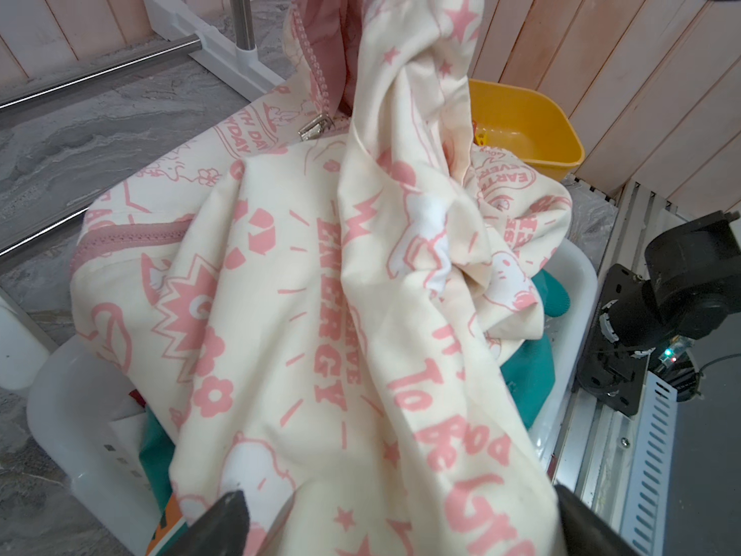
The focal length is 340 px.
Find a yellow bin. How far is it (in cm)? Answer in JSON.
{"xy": [520, 120], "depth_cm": 54.7}
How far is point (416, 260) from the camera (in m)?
0.099
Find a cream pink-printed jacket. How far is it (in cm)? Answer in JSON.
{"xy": [305, 291], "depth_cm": 12.2}
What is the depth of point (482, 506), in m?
0.076
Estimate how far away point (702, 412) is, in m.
0.391
